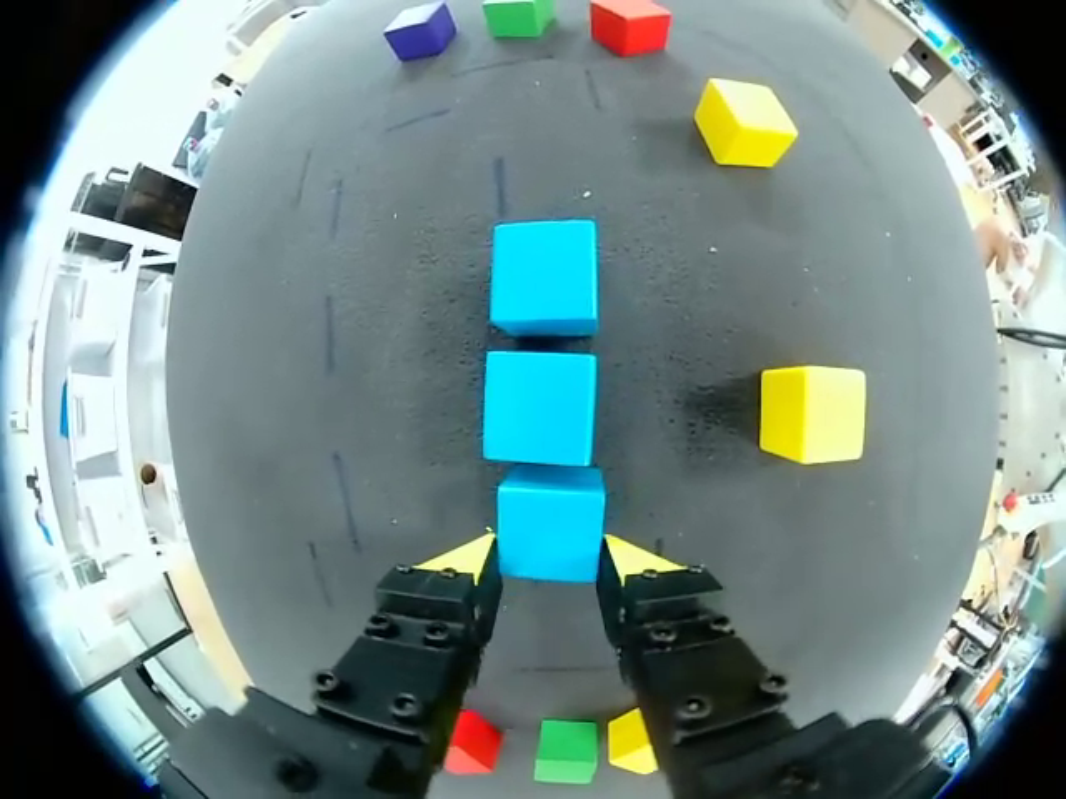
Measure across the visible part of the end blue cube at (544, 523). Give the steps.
Real size ≈ 3.0 cm
Edge pixels: (497, 523), (603, 523)
Apparent size = 603 - 497 = 106 px
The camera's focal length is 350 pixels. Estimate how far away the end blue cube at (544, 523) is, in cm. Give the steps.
Distance = focal length * real size / apparent size = 350 * 3.0 / 106 = 9.9 cm
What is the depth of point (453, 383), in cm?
12.6
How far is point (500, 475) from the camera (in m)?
0.126
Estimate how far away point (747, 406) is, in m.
0.115
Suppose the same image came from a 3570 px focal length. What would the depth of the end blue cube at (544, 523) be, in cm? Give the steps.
Distance = focal length * real size / apparent size = 3570 * 3.0 / 106 = 101.0 cm
